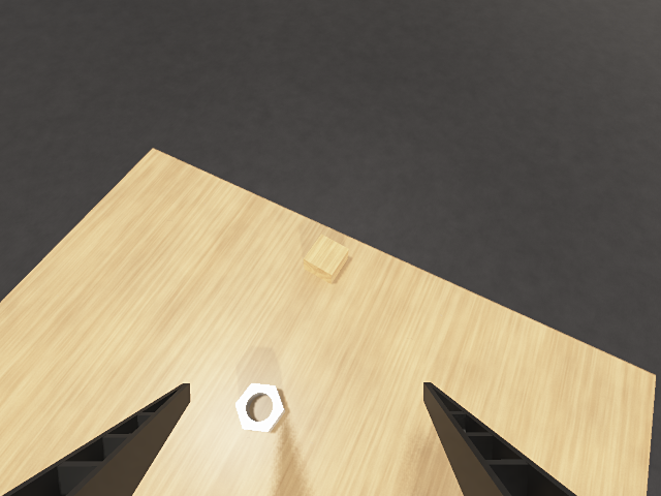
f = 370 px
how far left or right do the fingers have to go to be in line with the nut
5.3 centimetres left.
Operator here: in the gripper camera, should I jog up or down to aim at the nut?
Down.
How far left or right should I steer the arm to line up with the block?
0.7 centimetres right.
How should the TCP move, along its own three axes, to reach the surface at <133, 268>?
17.3 centimetres left, 2.7 centimetres up, 18.7 centimetres forward.
